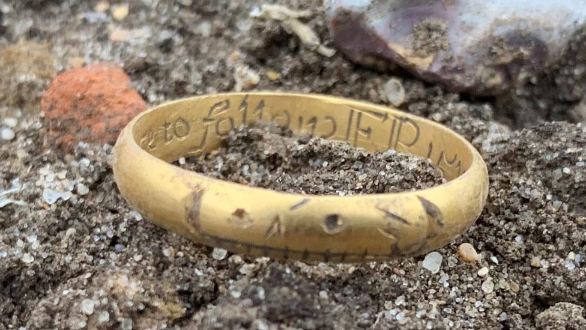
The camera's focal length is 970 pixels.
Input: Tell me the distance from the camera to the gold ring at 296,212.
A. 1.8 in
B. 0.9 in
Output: A. 1.8 in
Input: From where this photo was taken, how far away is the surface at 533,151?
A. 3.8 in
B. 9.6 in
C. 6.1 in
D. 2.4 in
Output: D. 2.4 in
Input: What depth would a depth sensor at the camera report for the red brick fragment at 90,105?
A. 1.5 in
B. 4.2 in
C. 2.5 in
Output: C. 2.5 in
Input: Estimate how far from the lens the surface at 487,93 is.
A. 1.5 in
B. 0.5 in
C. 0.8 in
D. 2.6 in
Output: D. 2.6 in
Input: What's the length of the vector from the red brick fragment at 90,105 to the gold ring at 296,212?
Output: 0.9 in.
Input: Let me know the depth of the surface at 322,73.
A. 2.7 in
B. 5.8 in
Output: A. 2.7 in
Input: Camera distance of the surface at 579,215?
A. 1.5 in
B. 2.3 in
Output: B. 2.3 in
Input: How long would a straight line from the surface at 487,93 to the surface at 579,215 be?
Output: 0.5 in.
